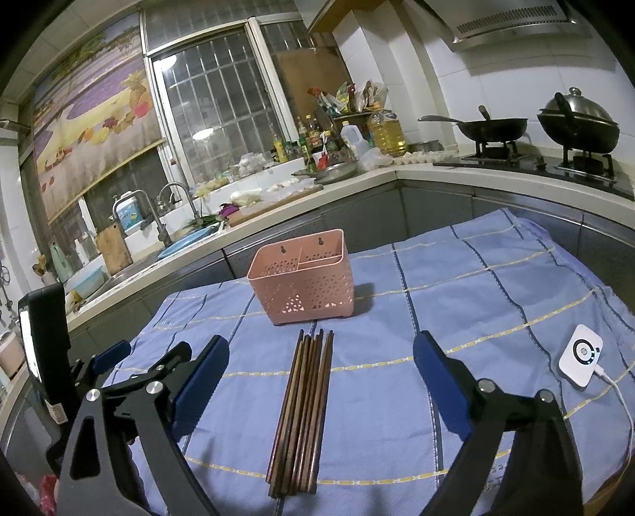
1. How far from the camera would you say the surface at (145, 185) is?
109.3 centimeters
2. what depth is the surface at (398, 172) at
90.6 centimeters
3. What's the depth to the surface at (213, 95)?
116.9 centimeters
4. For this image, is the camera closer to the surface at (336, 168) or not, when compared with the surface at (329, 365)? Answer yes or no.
no
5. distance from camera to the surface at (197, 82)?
108.6 centimeters
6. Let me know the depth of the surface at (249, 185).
123.6 centimeters
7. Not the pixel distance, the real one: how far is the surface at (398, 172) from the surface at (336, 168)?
28.5 centimeters
